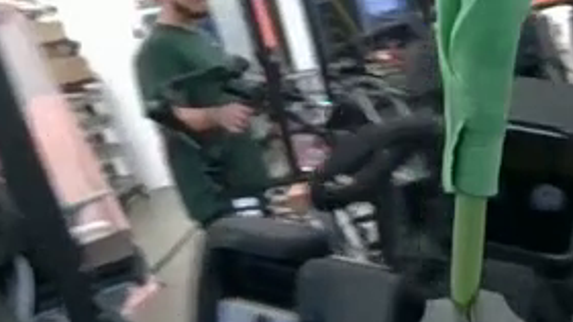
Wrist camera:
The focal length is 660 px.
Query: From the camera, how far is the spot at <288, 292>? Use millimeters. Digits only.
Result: 212
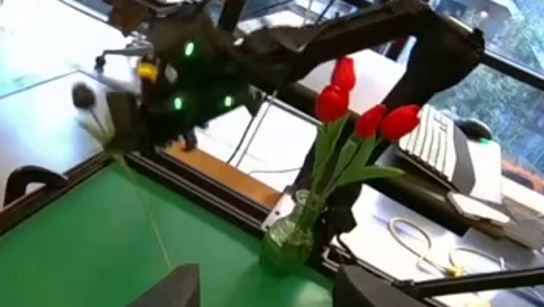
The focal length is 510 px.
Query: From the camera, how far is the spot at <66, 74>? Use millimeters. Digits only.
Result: 2808
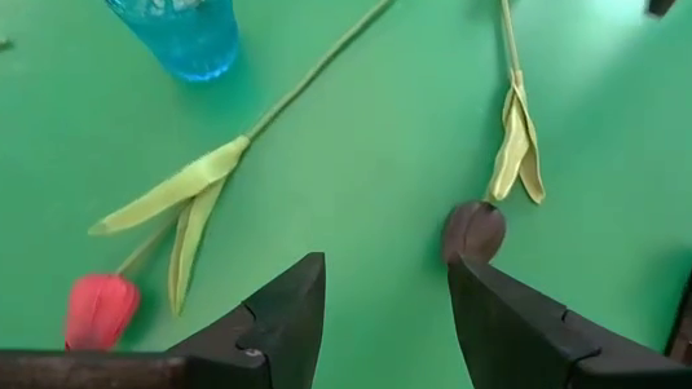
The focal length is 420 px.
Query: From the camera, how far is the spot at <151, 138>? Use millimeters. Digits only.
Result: 278
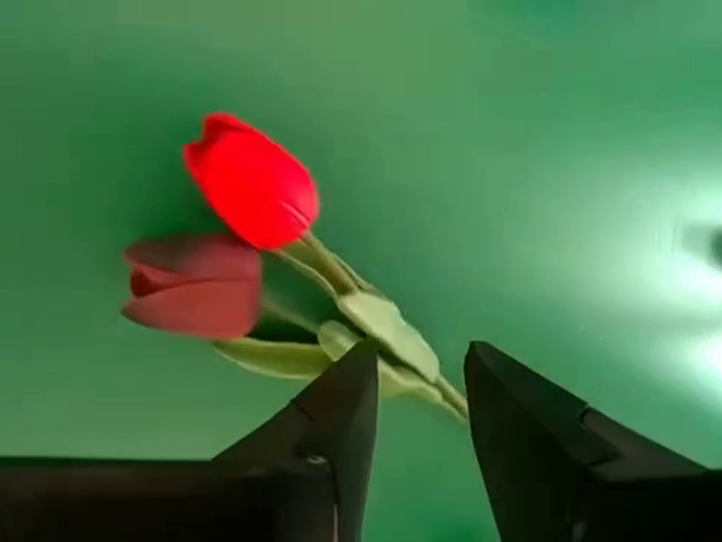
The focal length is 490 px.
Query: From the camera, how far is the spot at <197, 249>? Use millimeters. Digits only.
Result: 174
